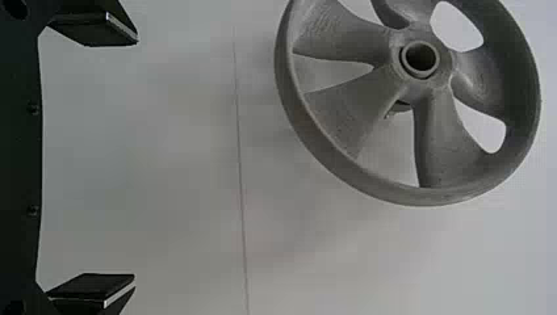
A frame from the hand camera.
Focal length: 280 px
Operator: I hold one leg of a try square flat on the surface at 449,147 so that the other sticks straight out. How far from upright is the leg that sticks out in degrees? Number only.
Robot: 14
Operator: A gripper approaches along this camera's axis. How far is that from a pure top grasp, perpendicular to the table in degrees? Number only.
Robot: 13
